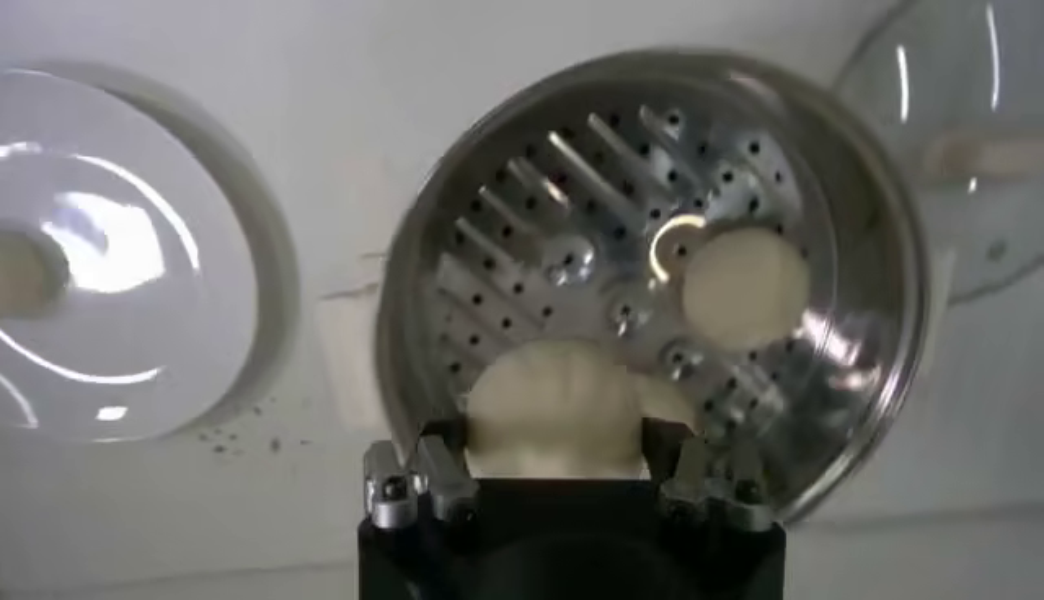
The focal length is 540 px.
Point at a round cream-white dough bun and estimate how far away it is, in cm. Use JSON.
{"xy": [747, 279], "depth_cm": 30.8}
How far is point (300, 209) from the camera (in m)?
0.46
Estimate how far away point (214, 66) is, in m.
0.42
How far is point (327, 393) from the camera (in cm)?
52.1
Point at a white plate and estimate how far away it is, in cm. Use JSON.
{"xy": [121, 361], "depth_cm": 49.3}
